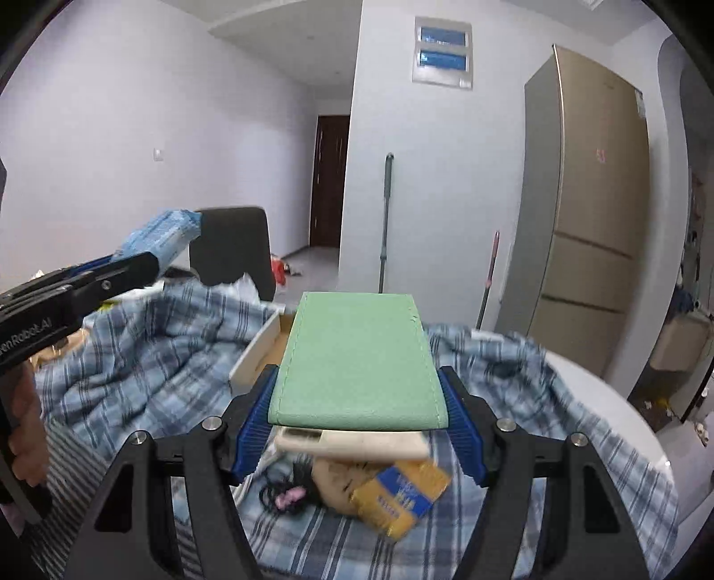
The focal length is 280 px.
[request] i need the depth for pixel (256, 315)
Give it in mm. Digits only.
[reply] 454
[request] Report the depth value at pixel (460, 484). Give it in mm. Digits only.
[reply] 216
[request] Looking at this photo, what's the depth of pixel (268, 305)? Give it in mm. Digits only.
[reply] 565
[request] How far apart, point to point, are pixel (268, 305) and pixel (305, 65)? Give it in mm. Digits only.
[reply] 3098
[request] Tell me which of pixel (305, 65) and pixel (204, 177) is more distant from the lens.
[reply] pixel (305, 65)
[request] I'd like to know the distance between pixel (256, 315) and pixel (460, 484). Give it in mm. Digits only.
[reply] 399
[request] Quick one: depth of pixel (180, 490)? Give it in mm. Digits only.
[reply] 171
